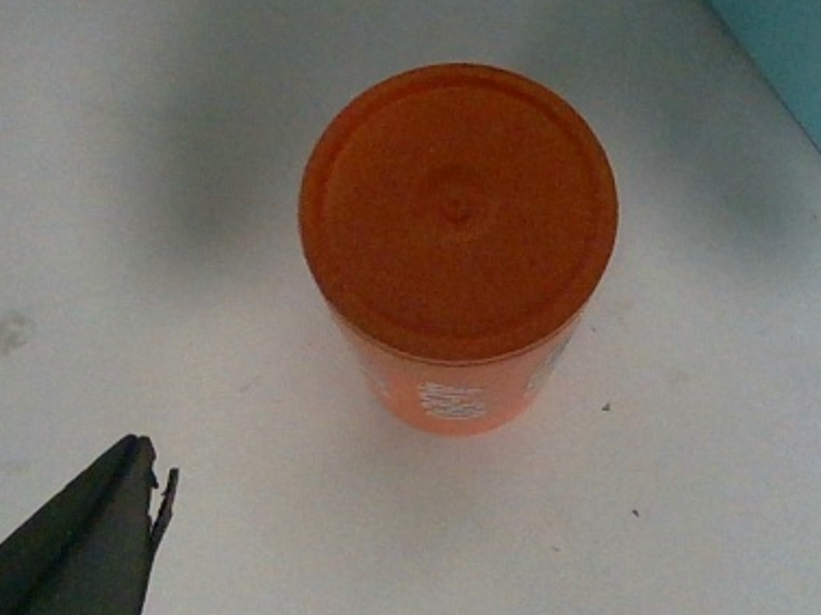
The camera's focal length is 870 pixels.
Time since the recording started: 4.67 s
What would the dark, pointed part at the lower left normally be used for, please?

It looks like a gripper finger, which is normally used for grasping and holding objects.

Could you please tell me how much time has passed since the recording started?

4.67 s

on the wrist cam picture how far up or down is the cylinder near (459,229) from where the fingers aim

I'd say 0.012 metres up.

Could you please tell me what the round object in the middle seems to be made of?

It seems to be made of plastic.

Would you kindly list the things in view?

Orange tapered container, dark gripper finger, pale surface, teal area, small dark specks

